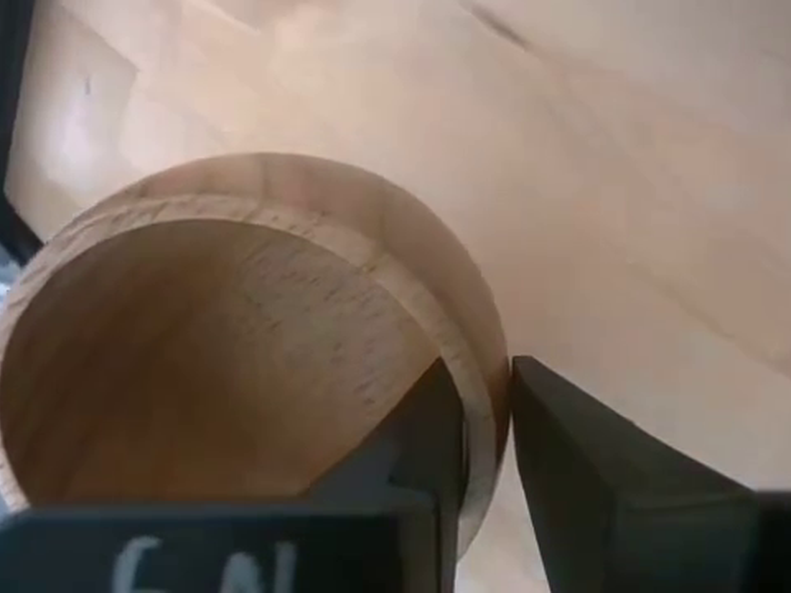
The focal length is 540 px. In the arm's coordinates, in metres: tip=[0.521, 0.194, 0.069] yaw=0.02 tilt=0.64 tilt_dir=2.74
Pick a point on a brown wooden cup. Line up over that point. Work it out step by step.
Brown wooden cup: pixel (229, 353)
Where the gripper would land: (609, 331)
Error right in the picture ~ -0.060 m
Error up in the picture ~ 0.002 m
Picture right, in the arm's axes = (cos(yaw), sin(yaw)) = (cos(0.02), sin(0.02)) = (1.000, 0.020)
Picture up, in the arm's axes = (-sin(yaw), cos(yaw)) = (-0.020, 1.000)
Move = error right * picture right + error up * picture up = -0.060 * (1.000, 0.020) + 0.002 * (-0.020, 1.000) = (-0.060, 0.001) m
Target = tip + move = (0.521, 0.194) + (-0.060, 0.001) = (0.461, 0.195) m
Distance to move = sqrt((-0.060)**2 + 0.001**2) = 0.060 m
Lined up to begin with (within 0.02 m)? 0.060 >= 0.02, so no
